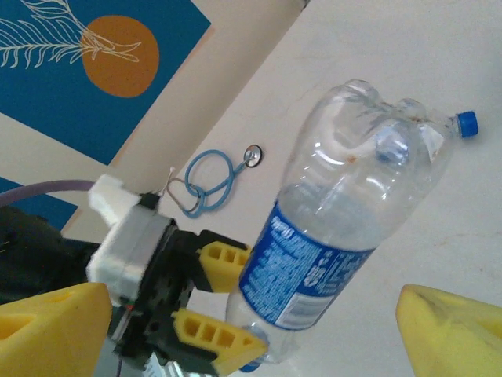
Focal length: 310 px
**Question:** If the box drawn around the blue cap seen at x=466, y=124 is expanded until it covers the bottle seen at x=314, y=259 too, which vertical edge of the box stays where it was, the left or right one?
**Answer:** right

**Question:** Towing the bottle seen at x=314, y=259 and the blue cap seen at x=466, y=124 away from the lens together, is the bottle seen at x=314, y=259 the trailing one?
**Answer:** yes

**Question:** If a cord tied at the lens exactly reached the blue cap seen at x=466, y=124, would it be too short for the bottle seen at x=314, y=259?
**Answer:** no

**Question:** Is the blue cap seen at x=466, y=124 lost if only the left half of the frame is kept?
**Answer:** yes

